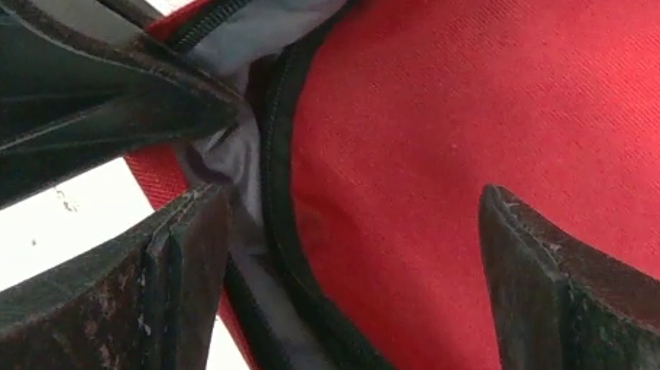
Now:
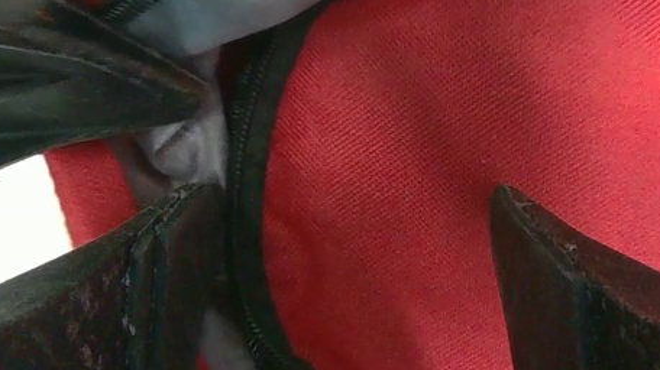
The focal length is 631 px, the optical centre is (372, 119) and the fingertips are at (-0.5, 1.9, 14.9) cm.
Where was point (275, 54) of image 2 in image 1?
[292, 66]
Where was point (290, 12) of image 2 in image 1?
[299, 34]
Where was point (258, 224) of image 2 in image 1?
[290, 206]
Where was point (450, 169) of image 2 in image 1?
[434, 160]
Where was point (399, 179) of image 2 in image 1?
[393, 166]
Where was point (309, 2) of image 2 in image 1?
[312, 25]
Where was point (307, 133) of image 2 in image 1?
[319, 132]
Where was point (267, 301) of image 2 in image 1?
[304, 266]
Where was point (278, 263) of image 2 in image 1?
[309, 235]
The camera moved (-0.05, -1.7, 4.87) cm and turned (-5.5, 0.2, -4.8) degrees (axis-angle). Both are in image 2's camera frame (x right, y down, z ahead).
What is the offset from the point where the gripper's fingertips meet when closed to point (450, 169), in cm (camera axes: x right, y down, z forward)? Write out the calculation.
In image 1: (434, 160)
Lens distortion: small
Corrected for the turn = (434, 160) rotated by (5.5, -0.2, 4.8) degrees = (431, 104)
Parallax in y = 104 − 169 = -65 px
Pixels from centre = 104 − 119 = -15 px
Depth = (focal length × move down − pixels from centre × move ahead) / parallax = (631 × (-1.7) − (-15) × 4.87) / (-65) = (-1072.7 − (-73.05)) / (-65) = -999.65 / (-65) = 15.4 cm
Right of the camera = (x − centre x) × depth / focal length = (450 − 372) × 15.4 / 631 = 1.9 cm
Down from the camera = (y − centre y) × depth / focal length = (169 − 119) × 15.4 / 631 = 1.2 cm
From the fingertips = (right, down, depth) − fingertips = (1.9, 1.2, 15.4) − (-0.5, 1.9, 14.9) = (2.4, -0.7, 0.5) cm
Between the fingers? maybe
